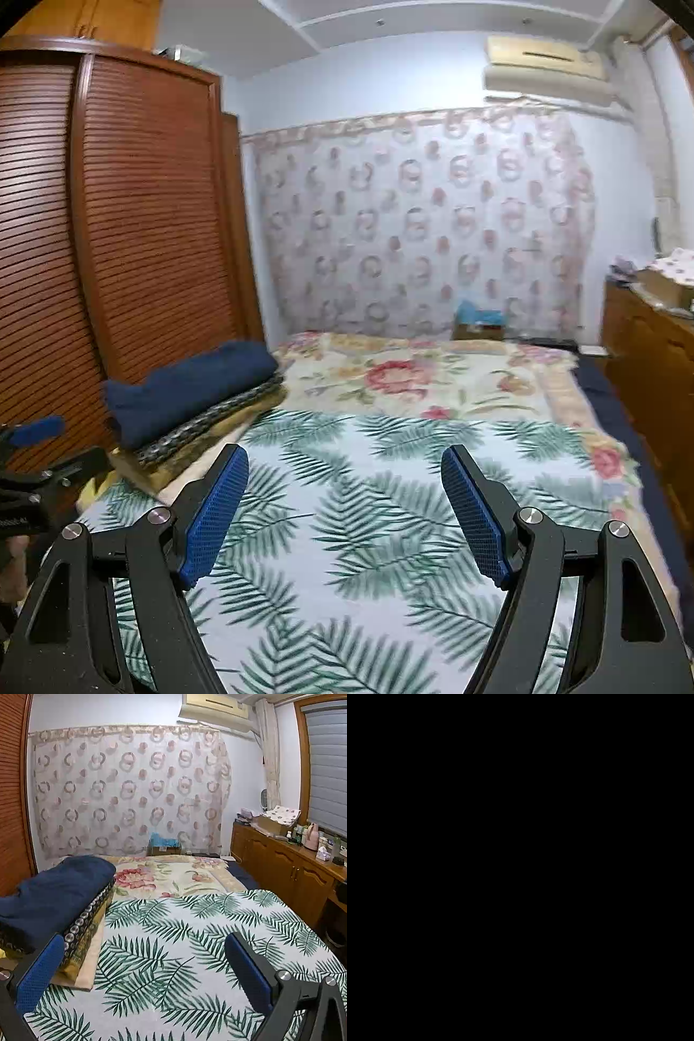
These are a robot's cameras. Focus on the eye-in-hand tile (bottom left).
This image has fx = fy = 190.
Query: Depth estimate for the floral blanket at (170, 876), please.
A. 122.8 cm
B. 61.4 cm
Result: A.
Query: What's the camera's distance to the spot at pixel (283, 993)?
A. 5.5 cm
B. 2.7 cm
Result: A.
Query: depth of the spot at pixel (174, 943)
A. 3.5 cm
B. 15.9 cm
C. 7.5 cm
D. 33.9 cm
Result: D.
Query: Has the spot at pixel (219, 924) got more than 84 cm of space between it and the camera?
A. Yes
B. No
Result: B.
Query: Camera distance of the navy garment at (48, 895)?
A. 27.9 cm
B. 7.7 cm
C. 18.2 cm
D. 11.9 cm
Result: A.
Query: What's the distance to the palm-leaf sheet at (180, 952) from the camera position?
A. 10.3 cm
B. 5.9 cm
C. 31.9 cm
D. 18.2 cm
Result: C.
Query: Depth to the spot at pixel (8, 978), please.
A. 3.0 cm
B. 4.8 cm
C. 1.2 cm
D. 1.9 cm
Result: B.
Query: What depth would a depth sensor at the camera report for the wooden cabinet at (288, 871)?
A. 70.0 cm
B. 49.1 cm
C. 141.9 cm
D. 99.7 cm
Result: C.
